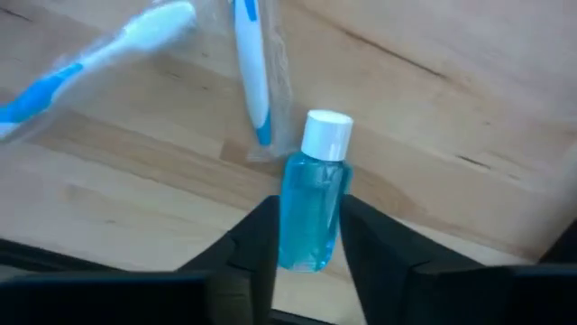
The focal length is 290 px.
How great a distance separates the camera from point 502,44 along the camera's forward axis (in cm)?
14.7

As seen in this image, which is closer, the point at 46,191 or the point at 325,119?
the point at 325,119

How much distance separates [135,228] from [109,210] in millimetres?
19

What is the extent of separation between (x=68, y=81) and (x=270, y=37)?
0.097m

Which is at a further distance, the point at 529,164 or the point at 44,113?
the point at 529,164

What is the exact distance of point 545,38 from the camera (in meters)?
0.146

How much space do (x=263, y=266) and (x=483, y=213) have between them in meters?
0.178

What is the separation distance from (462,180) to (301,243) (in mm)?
107

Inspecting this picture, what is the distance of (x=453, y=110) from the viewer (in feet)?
0.526

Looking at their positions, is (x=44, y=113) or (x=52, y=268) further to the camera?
(x=52, y=268)

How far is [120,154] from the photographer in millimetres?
167

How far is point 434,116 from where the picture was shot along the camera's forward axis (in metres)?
0.161

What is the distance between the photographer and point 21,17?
0.439ft

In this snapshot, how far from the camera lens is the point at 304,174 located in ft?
0.463

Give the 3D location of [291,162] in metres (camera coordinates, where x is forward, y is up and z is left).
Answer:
(0.146, -0.001, -0.002)

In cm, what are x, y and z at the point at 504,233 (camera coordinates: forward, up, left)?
(19.3, -4.8, -14.4)

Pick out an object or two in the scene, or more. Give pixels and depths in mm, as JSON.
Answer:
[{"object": "small blue bottle", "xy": [314, 203], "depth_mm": 144}]

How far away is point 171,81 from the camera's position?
0.151m
